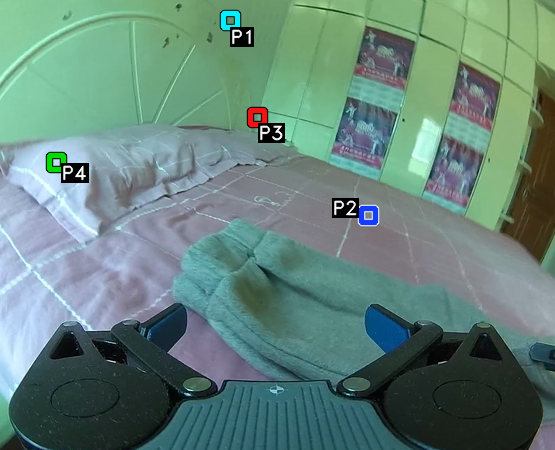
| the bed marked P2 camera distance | 65 cm. |
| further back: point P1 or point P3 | Point P3. |
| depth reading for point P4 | 31 cm. |
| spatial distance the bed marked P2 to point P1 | 111 cm. |
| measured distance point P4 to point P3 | 169 cm. |
